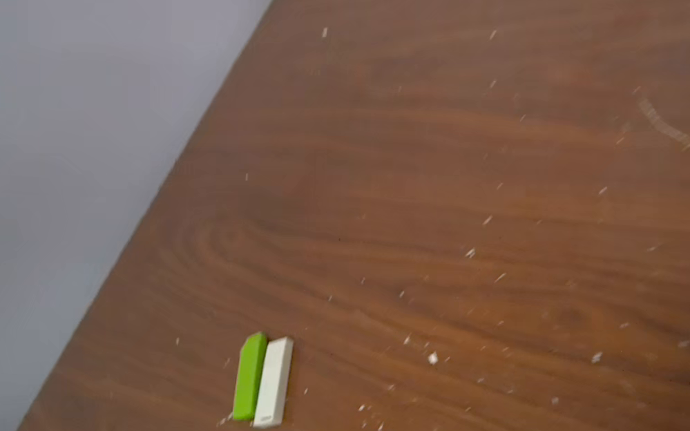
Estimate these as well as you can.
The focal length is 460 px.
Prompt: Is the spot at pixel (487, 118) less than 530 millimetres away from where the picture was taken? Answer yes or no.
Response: Yes

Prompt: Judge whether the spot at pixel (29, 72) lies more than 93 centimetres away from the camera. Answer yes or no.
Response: No

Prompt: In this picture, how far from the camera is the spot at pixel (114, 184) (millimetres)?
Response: About 671 millimetres

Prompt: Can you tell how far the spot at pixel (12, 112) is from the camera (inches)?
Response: About 24.6 inches

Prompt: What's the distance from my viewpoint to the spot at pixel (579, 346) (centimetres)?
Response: About 21.4 centimetres

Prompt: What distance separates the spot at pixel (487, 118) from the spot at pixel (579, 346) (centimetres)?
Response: About 18.5 centimetres

